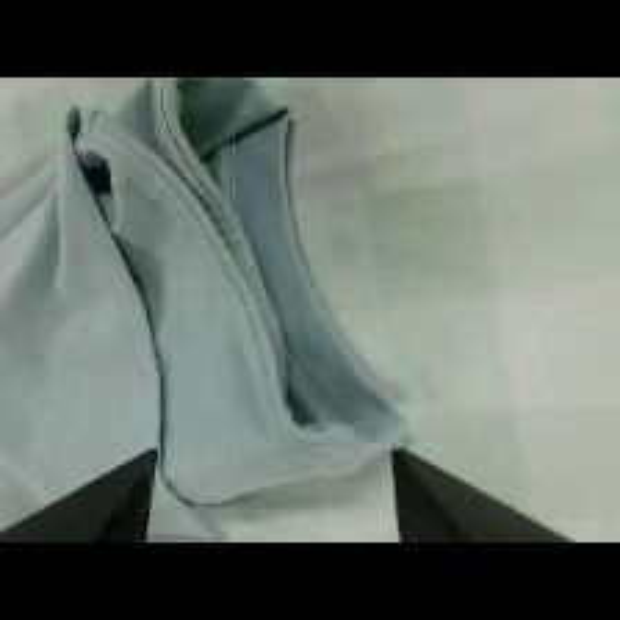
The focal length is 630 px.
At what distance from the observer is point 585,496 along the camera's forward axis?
0.203 m

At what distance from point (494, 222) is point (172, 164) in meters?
0.113

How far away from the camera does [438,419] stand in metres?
0.221

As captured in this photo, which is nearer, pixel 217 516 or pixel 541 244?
pixel 541 244

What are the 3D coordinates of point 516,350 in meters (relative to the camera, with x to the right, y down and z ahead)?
(0.079, 0.002, 0.204)

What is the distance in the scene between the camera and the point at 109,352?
279 mm

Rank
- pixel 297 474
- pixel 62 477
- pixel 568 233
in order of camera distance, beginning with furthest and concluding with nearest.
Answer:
pixel 62 477
pixel 297 474
pixel 568 233

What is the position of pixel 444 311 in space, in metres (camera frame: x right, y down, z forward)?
(0.059, -0.011, 0.213)

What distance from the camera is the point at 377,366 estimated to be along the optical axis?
22.8cm

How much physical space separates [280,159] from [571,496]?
0.150 m

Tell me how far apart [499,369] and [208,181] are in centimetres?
12.1

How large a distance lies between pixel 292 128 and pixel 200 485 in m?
0.146

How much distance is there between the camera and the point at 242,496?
27.1 centimetres

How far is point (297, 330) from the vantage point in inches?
9.37

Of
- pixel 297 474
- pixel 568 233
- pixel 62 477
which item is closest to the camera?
pixel 568 233

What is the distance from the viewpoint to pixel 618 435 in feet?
0.640

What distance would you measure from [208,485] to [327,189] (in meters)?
0.129

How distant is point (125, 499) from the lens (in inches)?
6.40

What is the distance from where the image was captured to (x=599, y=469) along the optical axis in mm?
199

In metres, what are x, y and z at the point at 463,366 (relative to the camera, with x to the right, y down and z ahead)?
(0.065, 0.007, 0.213)

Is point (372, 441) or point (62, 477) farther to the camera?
point (62, 477)
